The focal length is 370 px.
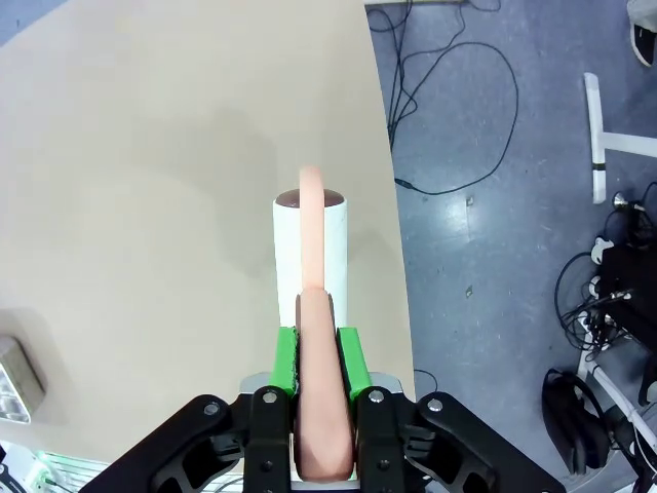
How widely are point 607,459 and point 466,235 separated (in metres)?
1.191

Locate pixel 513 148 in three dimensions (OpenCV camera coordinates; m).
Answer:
(0.617, -0.349, 1.113)

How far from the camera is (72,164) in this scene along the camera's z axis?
311mm

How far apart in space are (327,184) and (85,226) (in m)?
0.255

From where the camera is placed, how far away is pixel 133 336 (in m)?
0.369

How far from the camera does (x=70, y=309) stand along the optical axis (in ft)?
1.185

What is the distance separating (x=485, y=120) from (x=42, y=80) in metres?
1.169

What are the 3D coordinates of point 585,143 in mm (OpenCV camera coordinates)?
(935, -399, 1096)

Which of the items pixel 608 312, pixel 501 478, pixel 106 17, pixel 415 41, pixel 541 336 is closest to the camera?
pixel 501 478

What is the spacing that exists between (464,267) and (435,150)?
416 millimetres

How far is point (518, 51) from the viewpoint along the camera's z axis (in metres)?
1.008

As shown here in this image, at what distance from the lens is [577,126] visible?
1.079m

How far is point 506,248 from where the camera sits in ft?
3.997

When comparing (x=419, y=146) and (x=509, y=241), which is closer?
(x=419, y=146)

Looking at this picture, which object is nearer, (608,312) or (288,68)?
(288,68)

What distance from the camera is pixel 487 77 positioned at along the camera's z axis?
1043 mm

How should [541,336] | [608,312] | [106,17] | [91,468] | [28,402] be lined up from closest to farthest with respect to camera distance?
[106,17]
[28,402]
[91,468]
[608,312]
[541,336]

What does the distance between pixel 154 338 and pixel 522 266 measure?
4.096 feet

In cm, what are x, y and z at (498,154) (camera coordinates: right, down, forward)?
(55.9, -32.4, 112.2)

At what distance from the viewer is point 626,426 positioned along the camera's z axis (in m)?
1.277

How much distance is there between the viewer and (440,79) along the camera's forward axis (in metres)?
1.051

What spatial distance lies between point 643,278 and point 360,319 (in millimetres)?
1204

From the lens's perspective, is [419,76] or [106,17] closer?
[106,17]
